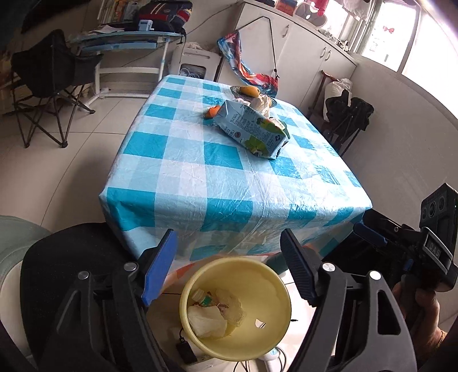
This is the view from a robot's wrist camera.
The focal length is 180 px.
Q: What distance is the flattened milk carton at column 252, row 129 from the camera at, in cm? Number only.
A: 27.3
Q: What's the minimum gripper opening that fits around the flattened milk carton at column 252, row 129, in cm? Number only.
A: 6.1
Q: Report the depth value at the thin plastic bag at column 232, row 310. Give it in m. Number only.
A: 0.422
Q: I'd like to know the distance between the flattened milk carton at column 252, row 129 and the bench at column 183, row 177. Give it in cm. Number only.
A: 14.2
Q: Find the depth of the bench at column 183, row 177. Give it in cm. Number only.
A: 20.0
